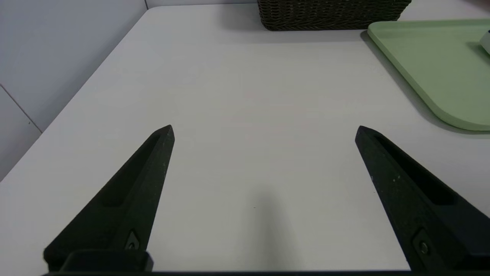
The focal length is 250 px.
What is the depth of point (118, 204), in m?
0.075
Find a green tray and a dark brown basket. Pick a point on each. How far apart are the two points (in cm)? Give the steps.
Green tray: pixel (434, 51), depth ≈ 36.5 cm
Dark brown basket: pixel (286, 14), depth ≈ 41.2 cm
Difference in the image plane ≈ 22.7 cm
Depth difference = 41.2 - 36.5 = 4.7 cm
Distance = sqrt(difference in the image plane^2 + depth difference^2) = sqrt(22.7^2 + 4.7^2) = 23.2 cm
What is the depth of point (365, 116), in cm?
26.6
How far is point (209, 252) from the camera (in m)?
0.170
